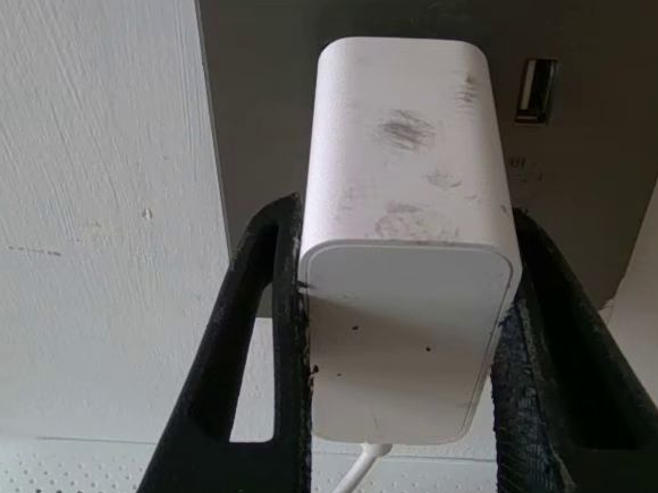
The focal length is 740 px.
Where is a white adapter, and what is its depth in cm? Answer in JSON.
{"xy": [411, 246], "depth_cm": 9.9}
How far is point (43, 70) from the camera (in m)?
0.15
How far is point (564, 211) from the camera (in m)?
0.15
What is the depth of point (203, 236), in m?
0.18
